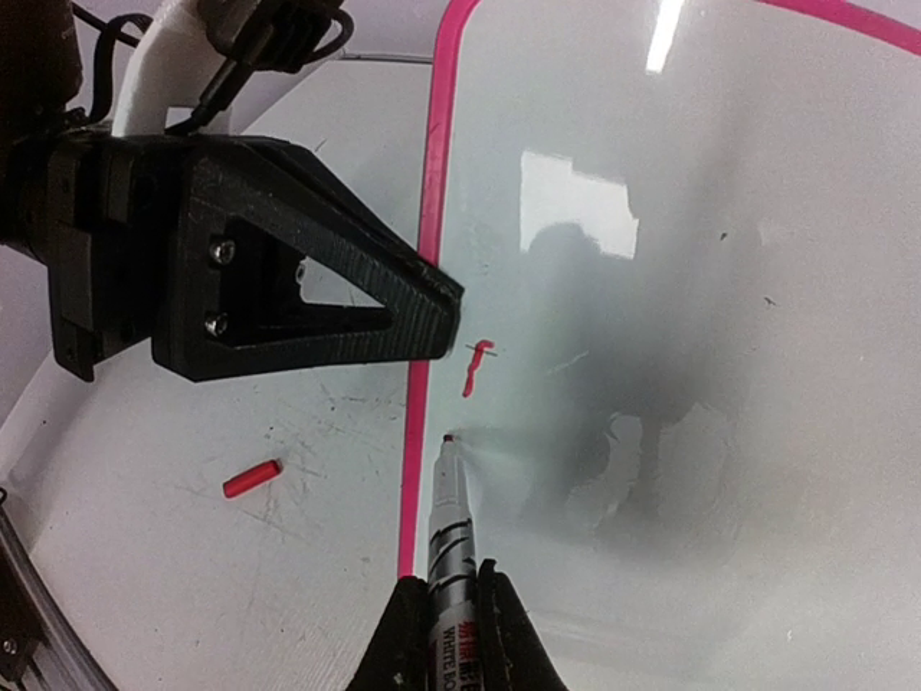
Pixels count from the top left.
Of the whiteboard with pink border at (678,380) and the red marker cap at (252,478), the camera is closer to the whiteboard with pink border.
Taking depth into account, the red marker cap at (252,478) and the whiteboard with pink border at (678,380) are 28 cm apart.
